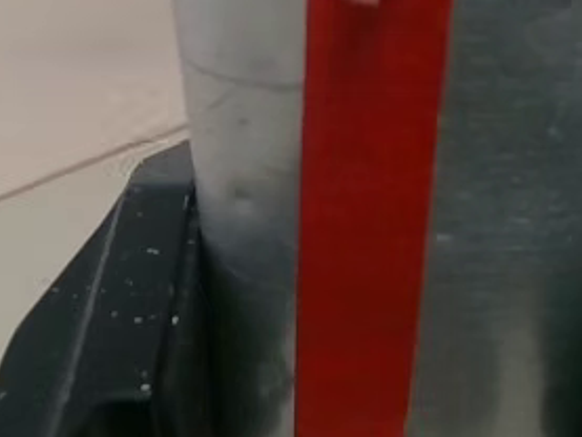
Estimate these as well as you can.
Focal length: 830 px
How far is it from the surface at (148, 244) over to the surface at (211, 330)? In centimeters, please. A rough figure will do. Don't use digits.
one centimetre
does the camera sit more than 4 centimetres from the surface at (122, 259)
Return a boolean.
true
Is the camera more than 10 centimetres away from the surface at (225, 131)? Return a boolean.
false
